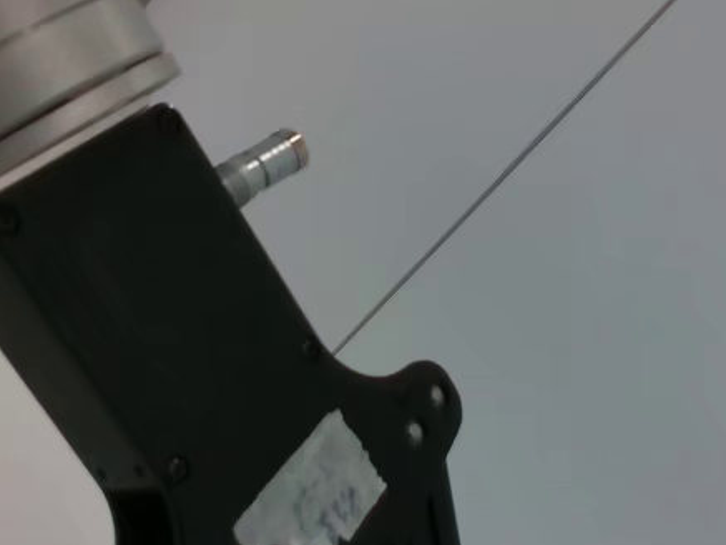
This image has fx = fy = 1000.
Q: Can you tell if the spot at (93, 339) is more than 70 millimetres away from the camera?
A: yep
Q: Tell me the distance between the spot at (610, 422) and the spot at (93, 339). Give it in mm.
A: 348 millimetres
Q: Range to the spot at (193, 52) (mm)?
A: 702 millimetres
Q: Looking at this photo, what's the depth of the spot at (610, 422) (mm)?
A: 451 millimetres
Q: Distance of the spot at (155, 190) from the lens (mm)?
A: 153 millimetres
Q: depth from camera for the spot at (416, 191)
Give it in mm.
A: 548 millimetres
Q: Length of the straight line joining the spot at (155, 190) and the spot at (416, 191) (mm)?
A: 401 millimetres
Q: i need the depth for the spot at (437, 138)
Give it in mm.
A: 554 millimetres
